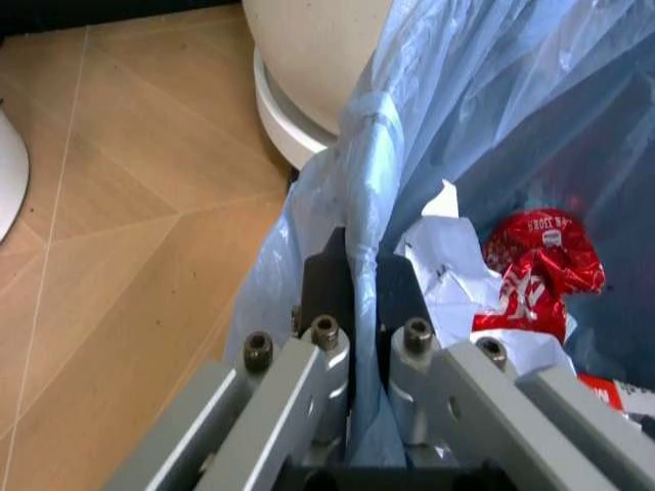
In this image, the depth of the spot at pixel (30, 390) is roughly 43.9 centimeters.
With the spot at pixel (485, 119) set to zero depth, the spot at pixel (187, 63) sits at 52.7 centimeters.
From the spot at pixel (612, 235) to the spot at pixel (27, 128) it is 86.0 centimeters.
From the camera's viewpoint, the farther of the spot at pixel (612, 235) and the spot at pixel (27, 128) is the spot at pixel (27, 128).
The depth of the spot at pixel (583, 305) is 23.0 centimeters.
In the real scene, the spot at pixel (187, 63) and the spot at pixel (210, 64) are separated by 4.8 centimeters, point to point.
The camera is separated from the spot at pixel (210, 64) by 70.2 centimeters.
